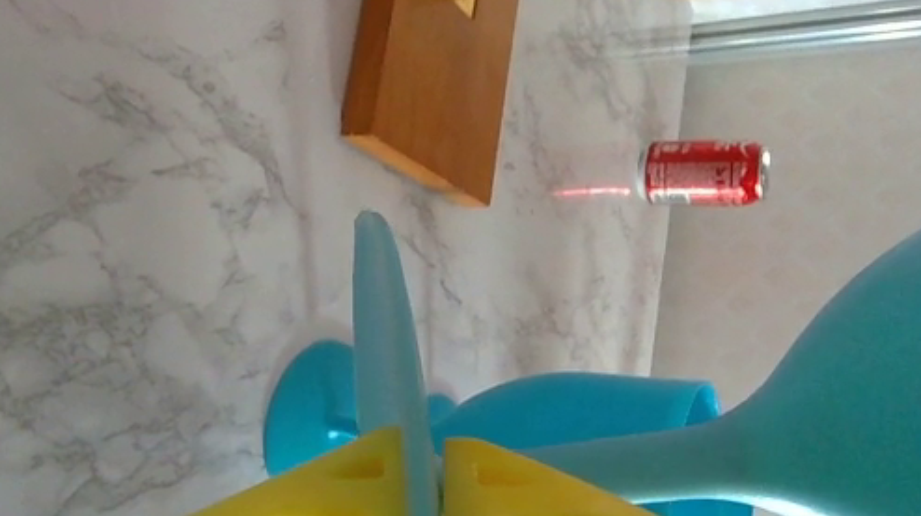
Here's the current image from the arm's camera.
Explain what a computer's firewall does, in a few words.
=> Filters network traffic
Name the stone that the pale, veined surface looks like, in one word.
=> Marble
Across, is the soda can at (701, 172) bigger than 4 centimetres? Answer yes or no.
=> Yes.
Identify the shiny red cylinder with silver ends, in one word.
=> Can
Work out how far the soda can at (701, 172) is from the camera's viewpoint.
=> 70.5 centimetres.
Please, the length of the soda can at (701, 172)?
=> 11.4 centimetres.
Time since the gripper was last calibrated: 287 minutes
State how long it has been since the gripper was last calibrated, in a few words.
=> 287 minutes
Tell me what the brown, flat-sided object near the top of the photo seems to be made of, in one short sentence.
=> It seems to be made of wood.
